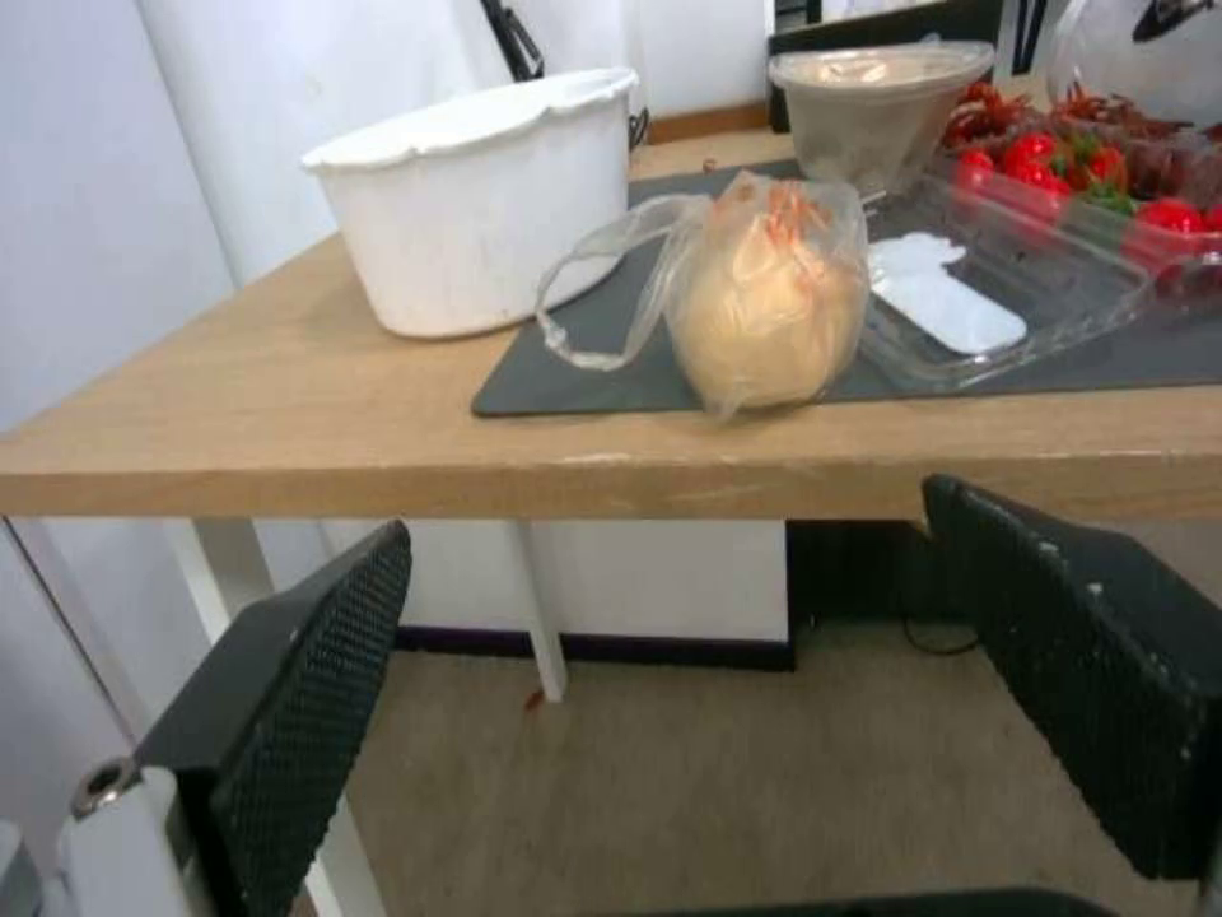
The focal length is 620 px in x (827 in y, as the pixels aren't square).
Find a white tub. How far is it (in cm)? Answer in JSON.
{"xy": [465, 195], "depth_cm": 34.6}
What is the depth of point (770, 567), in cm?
101.6
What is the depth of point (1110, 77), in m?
0.44
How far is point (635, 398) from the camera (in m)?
0.29
